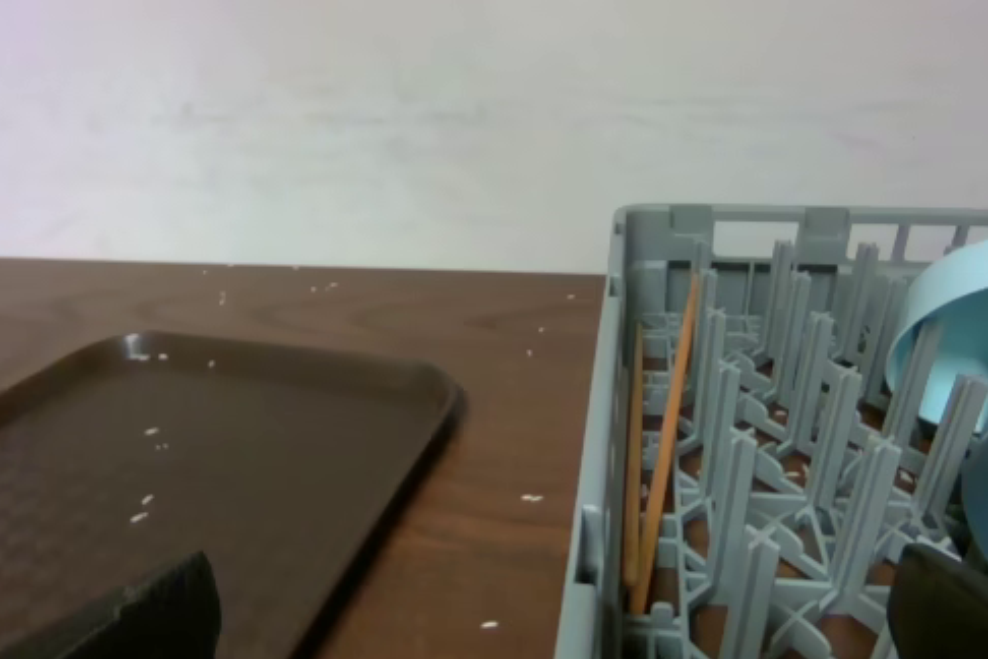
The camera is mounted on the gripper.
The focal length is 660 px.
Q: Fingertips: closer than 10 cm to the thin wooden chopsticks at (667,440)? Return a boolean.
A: False
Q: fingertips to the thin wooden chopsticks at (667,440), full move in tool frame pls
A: Right: 5.7 cm, down: 10.7 cm and forward: 22.3 cm
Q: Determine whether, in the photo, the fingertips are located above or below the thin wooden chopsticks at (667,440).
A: Below
